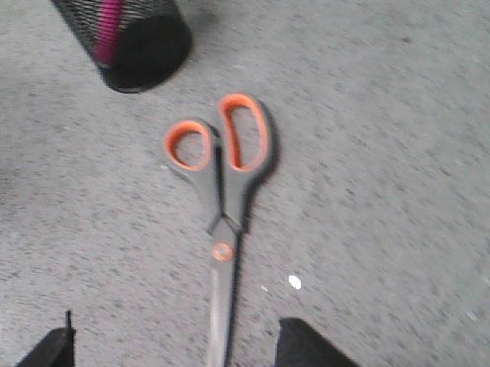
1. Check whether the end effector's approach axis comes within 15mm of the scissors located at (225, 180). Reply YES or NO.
NO
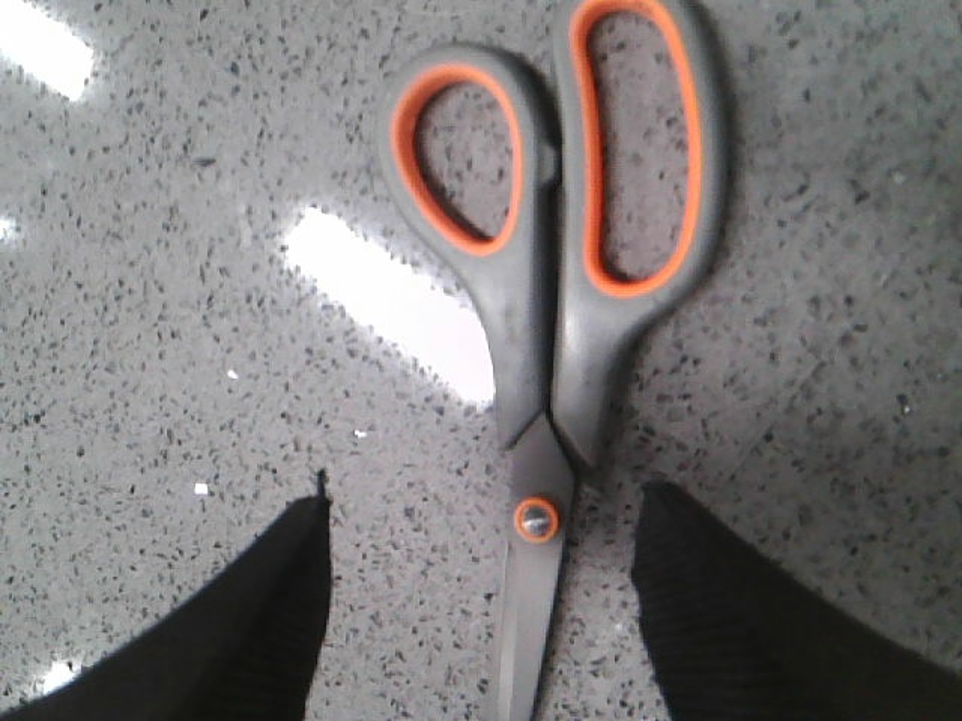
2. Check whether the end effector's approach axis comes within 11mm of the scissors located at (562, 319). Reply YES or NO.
NO
